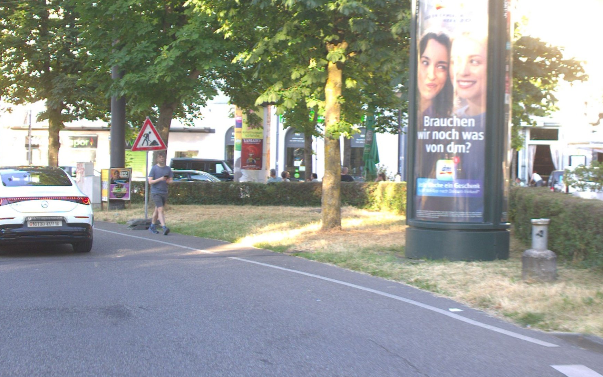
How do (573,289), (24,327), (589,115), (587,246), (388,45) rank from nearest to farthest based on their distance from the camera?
(24,327) → (573,289) → (587,246) → (388,45) → (589,115)

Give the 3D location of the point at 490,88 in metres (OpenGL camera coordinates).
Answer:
(2.68, 1.41, -16.79)

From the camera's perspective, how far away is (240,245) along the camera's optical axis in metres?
21.6

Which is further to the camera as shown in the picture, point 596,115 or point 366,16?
point 596,115

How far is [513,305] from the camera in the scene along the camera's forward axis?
12.0 meters

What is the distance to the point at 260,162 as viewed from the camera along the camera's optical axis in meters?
43.7

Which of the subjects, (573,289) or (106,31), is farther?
(106,31)

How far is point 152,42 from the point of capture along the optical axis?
2900 centimetres

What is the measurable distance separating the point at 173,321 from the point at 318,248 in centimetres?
870

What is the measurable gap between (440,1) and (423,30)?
0.54 m

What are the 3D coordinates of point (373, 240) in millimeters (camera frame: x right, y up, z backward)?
(1287, -913, -21031)

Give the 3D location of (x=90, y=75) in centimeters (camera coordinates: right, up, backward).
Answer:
(-655, 349, -3663)

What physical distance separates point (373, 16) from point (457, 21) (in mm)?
2743

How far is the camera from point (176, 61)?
28.2m

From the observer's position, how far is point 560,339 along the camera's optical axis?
10.2 metres

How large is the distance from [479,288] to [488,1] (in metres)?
5.02

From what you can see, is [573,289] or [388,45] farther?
[388,45]

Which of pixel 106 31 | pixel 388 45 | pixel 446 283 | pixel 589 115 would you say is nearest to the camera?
pixel 446 283

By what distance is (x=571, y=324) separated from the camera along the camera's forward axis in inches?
426

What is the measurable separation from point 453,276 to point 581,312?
3555mm

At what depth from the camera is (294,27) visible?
21431 millimetres

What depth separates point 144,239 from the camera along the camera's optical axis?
2340 centimetres

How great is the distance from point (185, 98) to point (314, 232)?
902 cm
